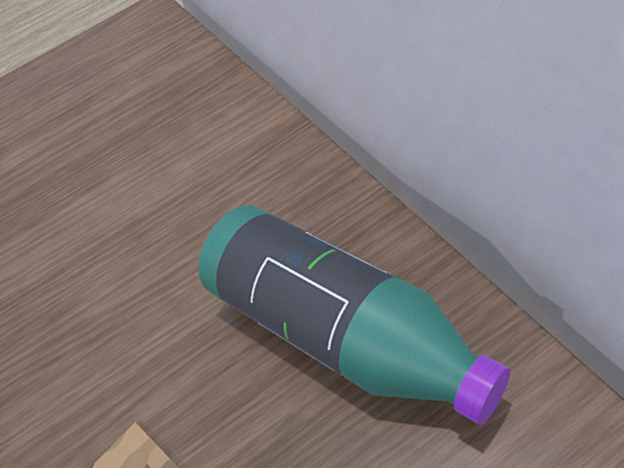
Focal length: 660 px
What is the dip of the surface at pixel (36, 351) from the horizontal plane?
Approx. 0 degrees.
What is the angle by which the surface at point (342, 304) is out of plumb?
Approx. 74 degrees.
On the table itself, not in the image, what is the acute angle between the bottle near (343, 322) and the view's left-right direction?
Approx. 39 degrees.
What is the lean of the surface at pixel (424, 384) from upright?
Approx. 26 degrees.
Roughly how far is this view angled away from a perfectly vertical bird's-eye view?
Approx. 40 degrees.
